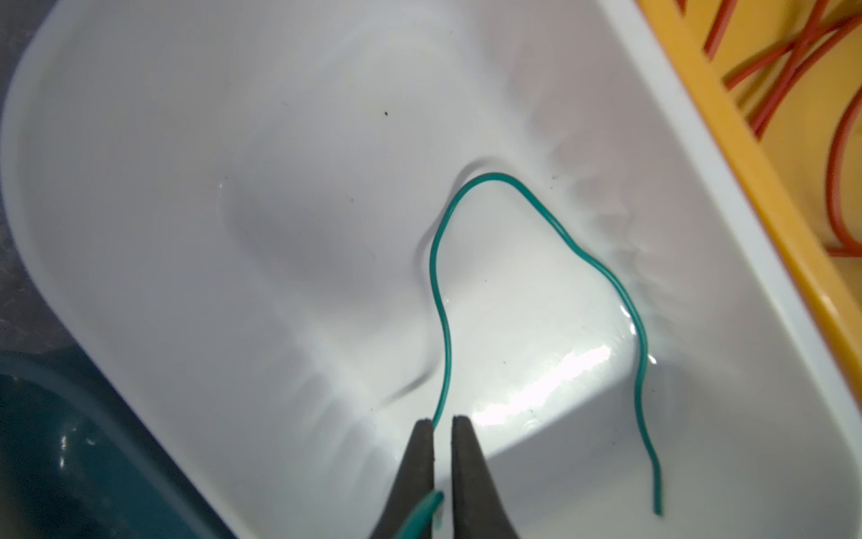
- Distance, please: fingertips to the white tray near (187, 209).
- About 13.2 cm
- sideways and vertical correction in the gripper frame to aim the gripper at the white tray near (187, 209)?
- Left: 10.4 cm; up: 5.0 cm
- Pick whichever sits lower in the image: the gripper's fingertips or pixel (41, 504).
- Pixel (41, 504)
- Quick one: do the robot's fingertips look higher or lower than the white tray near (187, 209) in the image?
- Lower
